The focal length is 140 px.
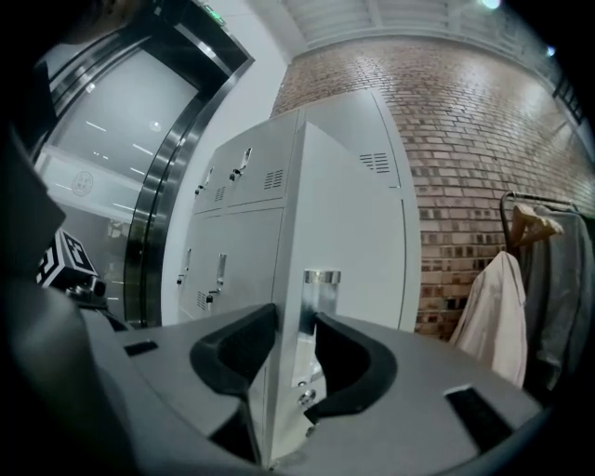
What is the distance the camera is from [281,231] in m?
0.37

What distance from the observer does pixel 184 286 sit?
0.55 m

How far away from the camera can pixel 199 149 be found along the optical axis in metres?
0.67

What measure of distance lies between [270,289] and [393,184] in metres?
0.39

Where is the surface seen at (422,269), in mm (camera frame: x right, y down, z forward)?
(571, 153, 507)

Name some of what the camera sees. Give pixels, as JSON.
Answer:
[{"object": "chrome handle", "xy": [320, 297]}, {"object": "locker door", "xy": [345, 214]}]

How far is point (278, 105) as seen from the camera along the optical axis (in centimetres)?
130.0

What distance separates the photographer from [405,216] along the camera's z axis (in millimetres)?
244

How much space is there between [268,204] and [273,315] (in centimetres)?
34.8

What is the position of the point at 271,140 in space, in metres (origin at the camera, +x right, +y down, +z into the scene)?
(-0.104, -0.370, 0.481)

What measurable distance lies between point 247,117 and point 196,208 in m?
1.01

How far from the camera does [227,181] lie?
546mm

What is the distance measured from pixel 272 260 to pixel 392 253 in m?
0.27

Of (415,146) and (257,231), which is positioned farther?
(415,146)

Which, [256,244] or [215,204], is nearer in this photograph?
[256,244]

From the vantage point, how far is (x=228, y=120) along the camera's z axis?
2.744 feet

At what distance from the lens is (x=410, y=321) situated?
20.0 cm

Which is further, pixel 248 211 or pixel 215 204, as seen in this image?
pixel 215 204
